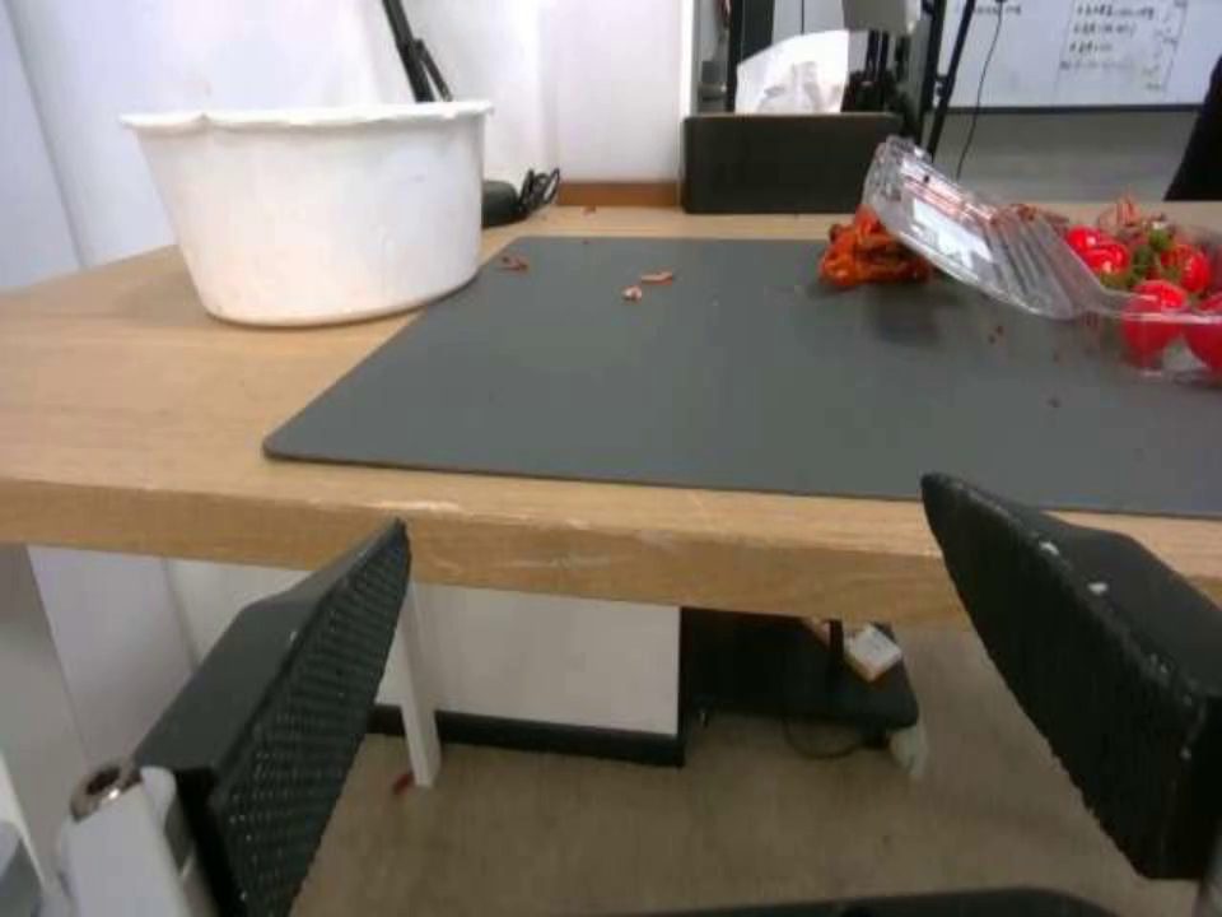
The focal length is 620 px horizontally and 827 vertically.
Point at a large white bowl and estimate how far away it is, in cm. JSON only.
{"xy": [313, 204], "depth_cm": 35.9}
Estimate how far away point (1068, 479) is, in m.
0.226
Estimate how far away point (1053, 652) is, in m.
0.085
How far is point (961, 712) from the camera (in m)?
1.211
